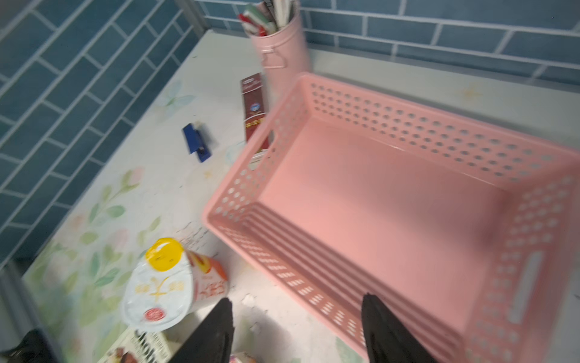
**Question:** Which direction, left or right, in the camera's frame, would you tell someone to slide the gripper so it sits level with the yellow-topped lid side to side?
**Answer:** Left.

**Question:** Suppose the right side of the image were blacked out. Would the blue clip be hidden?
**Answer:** No.

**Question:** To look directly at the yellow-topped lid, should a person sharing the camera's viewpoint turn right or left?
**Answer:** Left.

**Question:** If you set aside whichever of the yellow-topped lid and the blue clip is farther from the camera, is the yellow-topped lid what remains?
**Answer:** Yes.

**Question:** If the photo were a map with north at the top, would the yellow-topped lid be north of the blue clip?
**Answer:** No.

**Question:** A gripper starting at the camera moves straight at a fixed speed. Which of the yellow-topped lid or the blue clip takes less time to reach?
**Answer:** The yellow-topped lid.

